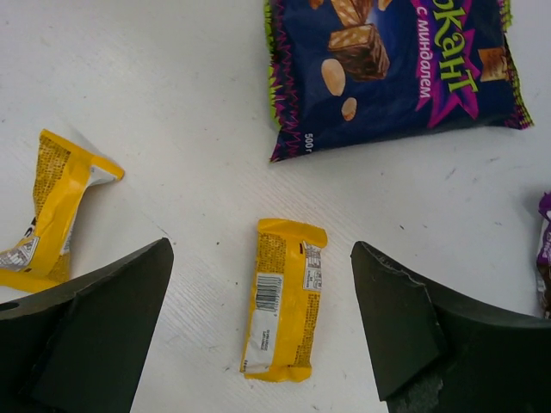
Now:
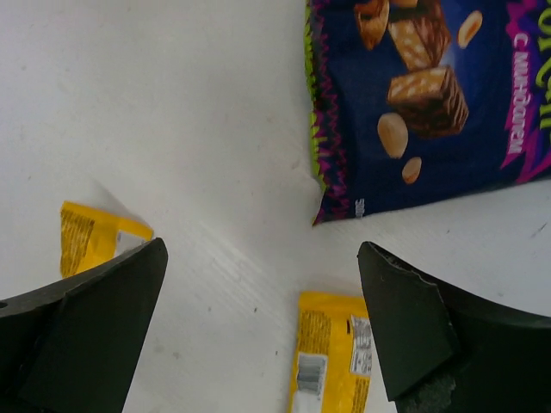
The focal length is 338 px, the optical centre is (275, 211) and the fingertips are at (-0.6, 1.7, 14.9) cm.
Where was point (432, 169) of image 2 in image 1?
[365, 108]
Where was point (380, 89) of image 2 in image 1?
[323, 40]
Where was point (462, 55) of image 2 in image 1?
[382, 16]
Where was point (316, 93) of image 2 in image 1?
[273, 49]
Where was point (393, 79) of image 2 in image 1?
[332, 33]
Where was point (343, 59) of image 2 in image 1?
[294, 17]
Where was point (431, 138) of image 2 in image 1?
[363, 81]
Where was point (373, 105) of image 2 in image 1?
[318, 52]
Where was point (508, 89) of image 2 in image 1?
[416, 46]
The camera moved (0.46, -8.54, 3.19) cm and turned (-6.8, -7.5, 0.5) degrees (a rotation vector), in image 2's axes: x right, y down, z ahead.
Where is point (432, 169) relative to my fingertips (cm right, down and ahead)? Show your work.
Match in image 1: (365, 108)
Lens distortion: small
Without the rotation = (365, 108) rotated by (6.8, 7.5, -0.5) degrees = (419, 55)
Disparity in y = 55 - 169 = -114 px
Pixels from centre = 55 - 211 = -156 px
Depth = (focal length * move down - pixels from centre * move ahead) / disparity = (338 * (-8.54) - (-156) * 3.19) / (-114) = (-2886.52 - (-497.64)) / (-114) = -2388.88 / (-114) = 21.0 cm
Right of the camera = (x - centre x) * depth / focal length = (432 - 275) * 21.0 / 338 = 9.8 cm
Down from the camera = (y - centre y) * depth / focal length = (169 - 211) * 21.0 / 338 = -2.6 cm
From the fingertips = (right, down, depth) - fingertips = (9.8, -2.6, 21.0) - (-0.6, 1.7, 14.9) = (10.4, -4.3, 6.1) cm
Between the fingers? no
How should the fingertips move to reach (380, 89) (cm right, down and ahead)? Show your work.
Match in image 1: (323, 40)
Lens distortion: small
Without the rotation = (323, 40) rotated by (6.8, 7.5, -0.5) degrees = (373, -21)
Disparity in y = -21 - 89 = -110 px
Pixels from centre = -21 - 211 = -232 px
Depth = (focal length * move down - pixels from centre * move ahead) / disparity = (338 * (-8.54) - (-232) * 3.19) / (-110) = (-2886.52 - (-740.08)) / (-110) = -2146.44 / (-110) = 19.5 cm
Right of the camera = (x - centre x) * depth / focal length = (380 - 275) * 19.5 / 338 = 6.1 cm
Down from the camera = (y - centre y) * depth / focal length = (89 - 211) * 19.5 / 338 = -7.0 cm
From the fingertips = (right, down, depth) - fingertips = (6.1, -7.0, 19.5) - (-0.6, 1.7, 14.9) = (6.7, -8.7, 4.6) cm
Between the fingers? no
